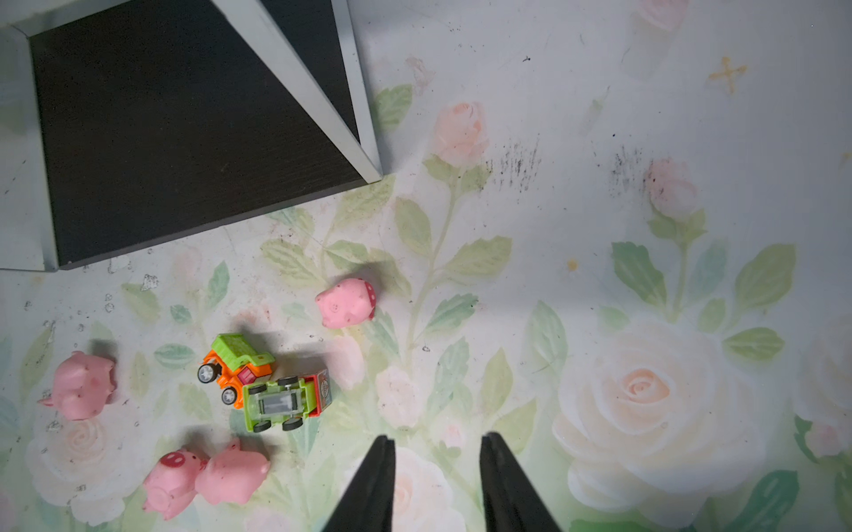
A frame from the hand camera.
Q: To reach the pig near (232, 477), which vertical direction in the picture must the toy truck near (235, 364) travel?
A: down
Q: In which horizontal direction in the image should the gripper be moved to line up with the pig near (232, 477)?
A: left
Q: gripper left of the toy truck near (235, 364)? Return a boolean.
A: False
